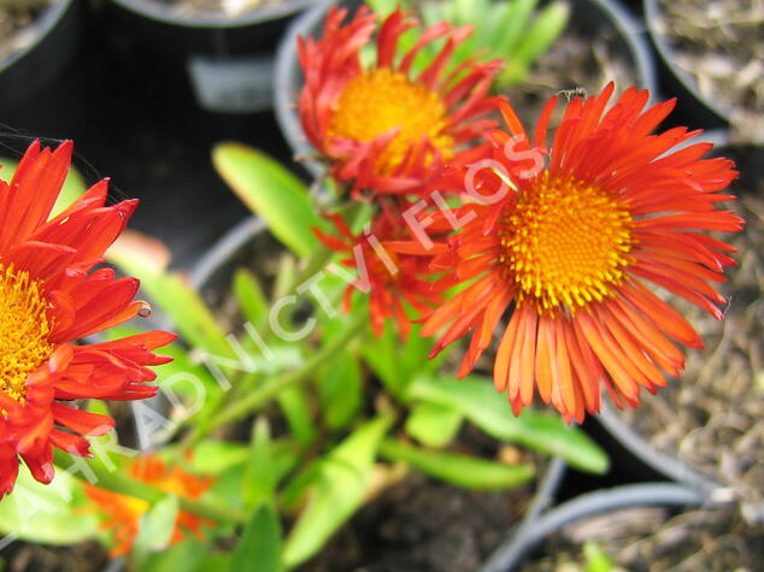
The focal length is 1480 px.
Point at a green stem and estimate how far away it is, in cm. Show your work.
Pixel: (281, 381)
Endpoints: (180, 448), (365, 323)
Span in pixels = √((365 − 180)² + (448 − 323)²) = 223 px
Physical span ≈ 4.8 cm
Depth = focal length × physical span ÷ span in pixels = 1480 × 4.8 ÷ 223 = 31.9 cm
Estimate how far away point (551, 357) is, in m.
0.258
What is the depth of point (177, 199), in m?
0.481
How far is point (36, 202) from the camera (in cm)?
24.4
